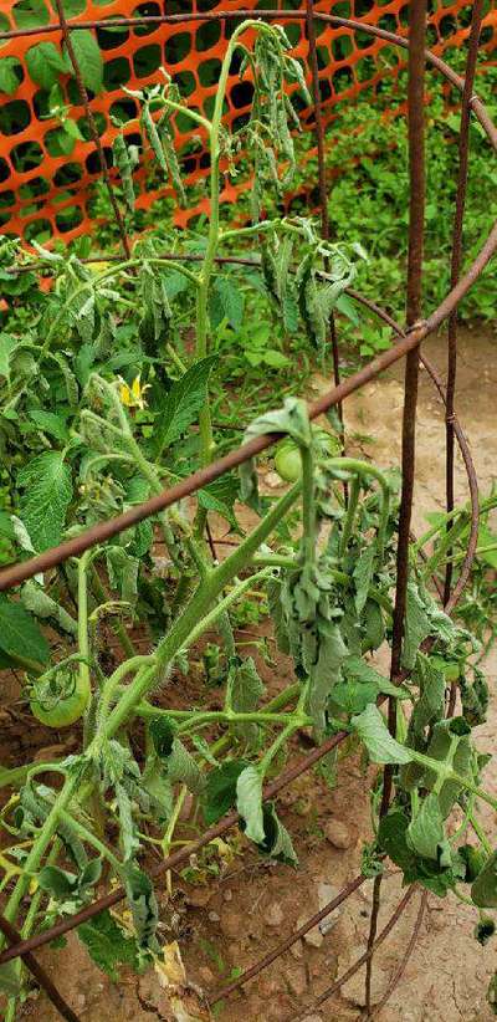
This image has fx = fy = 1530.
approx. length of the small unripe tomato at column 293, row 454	1.7 inches.
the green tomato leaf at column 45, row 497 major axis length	2.7 inches.
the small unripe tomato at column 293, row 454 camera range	38.8 inches.
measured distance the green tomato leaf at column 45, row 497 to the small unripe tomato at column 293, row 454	7.6 inches.
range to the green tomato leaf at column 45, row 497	42.1 inches.
